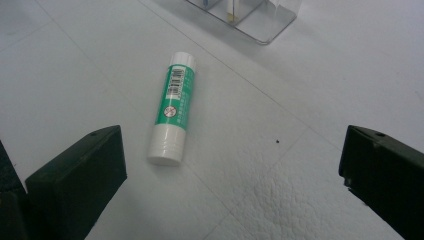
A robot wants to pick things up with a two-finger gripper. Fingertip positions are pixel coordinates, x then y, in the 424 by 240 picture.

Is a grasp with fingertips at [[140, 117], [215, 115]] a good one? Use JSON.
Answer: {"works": true}

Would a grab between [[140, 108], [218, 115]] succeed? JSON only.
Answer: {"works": true}

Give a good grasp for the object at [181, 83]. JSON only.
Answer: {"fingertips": [[153, 108], [204, 111]]}

